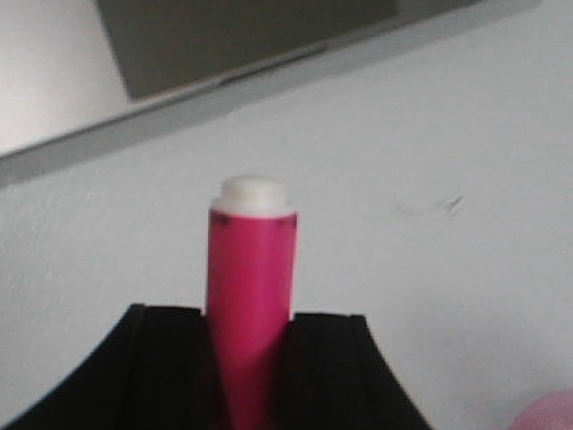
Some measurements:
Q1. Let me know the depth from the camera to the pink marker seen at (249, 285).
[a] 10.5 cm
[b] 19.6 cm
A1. a

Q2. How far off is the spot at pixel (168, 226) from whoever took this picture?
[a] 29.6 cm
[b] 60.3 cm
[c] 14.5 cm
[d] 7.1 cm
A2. a

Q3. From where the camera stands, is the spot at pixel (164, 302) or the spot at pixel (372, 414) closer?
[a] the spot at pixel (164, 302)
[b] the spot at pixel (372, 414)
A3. b

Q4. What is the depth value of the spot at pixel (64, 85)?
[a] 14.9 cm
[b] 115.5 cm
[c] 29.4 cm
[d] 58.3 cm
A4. c

